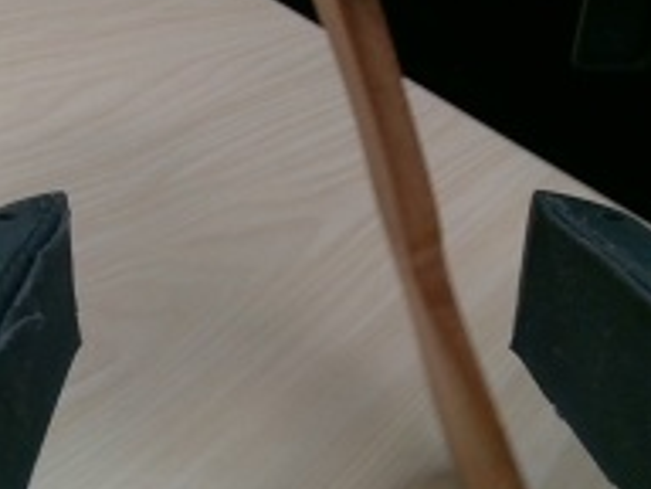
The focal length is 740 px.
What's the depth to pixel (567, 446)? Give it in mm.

Approximately 277 mm.

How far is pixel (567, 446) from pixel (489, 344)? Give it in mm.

Approximately 48 mm.

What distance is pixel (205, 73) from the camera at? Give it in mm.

Approximately 405 mm.

